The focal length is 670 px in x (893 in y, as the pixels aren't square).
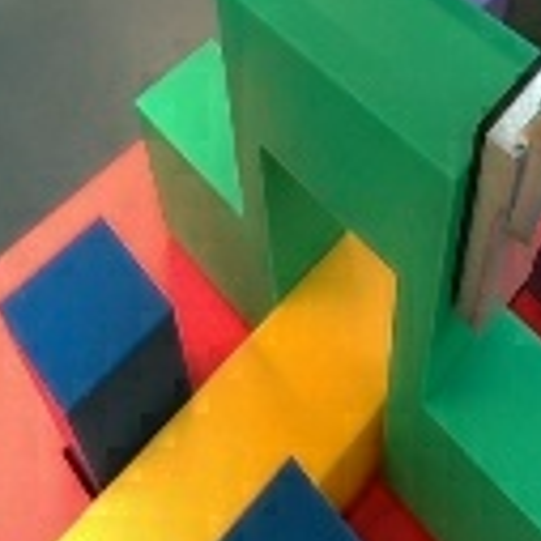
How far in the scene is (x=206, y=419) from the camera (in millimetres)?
171

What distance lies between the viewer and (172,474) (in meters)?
0.164

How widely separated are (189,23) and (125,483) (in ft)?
0.830

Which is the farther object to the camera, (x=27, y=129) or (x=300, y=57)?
(x=27, y=129)

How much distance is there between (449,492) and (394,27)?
8.6 cm

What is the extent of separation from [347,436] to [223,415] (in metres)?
0.032

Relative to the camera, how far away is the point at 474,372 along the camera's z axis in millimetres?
155

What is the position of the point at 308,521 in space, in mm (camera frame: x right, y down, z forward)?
(8, 37, 130)

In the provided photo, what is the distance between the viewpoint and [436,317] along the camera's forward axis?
132 millimetres

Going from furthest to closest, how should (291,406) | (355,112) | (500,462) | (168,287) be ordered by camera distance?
(168,287) > (291,406) > (500,462) > (355,112)

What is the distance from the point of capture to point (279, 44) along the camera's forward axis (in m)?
0.132

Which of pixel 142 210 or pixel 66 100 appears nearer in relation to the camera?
pixel 142 210

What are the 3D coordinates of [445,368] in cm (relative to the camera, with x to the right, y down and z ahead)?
(4.1, 1.7, 15.1)

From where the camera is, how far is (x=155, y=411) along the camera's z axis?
173mm

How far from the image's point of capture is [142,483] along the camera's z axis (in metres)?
0.164

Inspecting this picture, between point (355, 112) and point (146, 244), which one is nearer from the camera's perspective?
point (355, 112)

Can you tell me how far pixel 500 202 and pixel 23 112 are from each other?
296mm

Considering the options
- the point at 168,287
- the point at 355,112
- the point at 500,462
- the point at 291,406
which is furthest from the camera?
the point at 168,287

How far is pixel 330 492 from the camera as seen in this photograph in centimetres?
16.9

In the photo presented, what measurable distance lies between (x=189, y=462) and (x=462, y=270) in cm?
7.7

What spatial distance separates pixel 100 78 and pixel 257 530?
0.269m

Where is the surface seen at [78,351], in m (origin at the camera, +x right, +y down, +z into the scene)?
(-0.042, 0.014, 0.152)

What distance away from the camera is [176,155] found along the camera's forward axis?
0.653 feet
